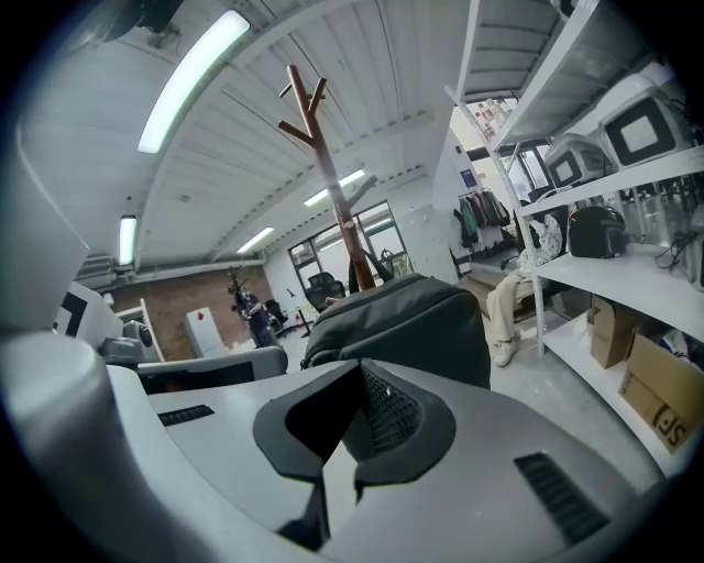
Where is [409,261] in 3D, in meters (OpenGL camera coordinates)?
(1.222, 0.479, -3.914)

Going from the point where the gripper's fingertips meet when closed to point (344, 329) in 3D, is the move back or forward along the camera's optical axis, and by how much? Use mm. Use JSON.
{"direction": "forward", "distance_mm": 104}

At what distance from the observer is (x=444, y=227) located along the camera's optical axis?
3.451m

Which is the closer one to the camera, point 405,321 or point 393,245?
point 405,321

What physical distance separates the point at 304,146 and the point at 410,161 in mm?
2409

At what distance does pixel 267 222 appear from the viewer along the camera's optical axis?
140.55 inches

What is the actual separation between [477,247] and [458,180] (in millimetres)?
1622

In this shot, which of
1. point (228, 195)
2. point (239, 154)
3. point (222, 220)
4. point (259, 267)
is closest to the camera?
point (239, 154)

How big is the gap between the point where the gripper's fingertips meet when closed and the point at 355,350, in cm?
8.6

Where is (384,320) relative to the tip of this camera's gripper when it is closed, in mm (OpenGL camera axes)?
(40, 2, -104)

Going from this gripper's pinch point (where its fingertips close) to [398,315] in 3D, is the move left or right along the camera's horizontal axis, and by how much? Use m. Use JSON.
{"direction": "right", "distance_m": 0.058}

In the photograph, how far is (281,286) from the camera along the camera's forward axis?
15.046 ft

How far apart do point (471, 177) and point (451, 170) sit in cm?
48.7

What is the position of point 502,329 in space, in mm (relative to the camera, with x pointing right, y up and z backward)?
(1067, -363, -990)

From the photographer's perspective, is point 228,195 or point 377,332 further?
point 228,195

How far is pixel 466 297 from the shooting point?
206 millimetres

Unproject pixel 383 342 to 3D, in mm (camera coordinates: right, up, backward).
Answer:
(29, -73, -190)

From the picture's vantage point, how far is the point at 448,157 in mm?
3115

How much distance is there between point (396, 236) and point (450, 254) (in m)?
1.530

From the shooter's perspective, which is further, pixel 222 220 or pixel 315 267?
pixel 315 267

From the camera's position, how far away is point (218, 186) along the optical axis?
1788 millimetres

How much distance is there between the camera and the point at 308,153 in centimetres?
203.9

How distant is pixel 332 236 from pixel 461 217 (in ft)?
10.612

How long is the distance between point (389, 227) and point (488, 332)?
354.2 cm

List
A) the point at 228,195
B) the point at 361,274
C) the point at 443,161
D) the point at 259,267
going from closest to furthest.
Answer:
1. the point at 361,274
2. the point at 228,195
3. the point at 443,161
4. the point at 259,267

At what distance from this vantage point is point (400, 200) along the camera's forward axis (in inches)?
152.45

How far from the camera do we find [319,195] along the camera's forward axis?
266.6cm
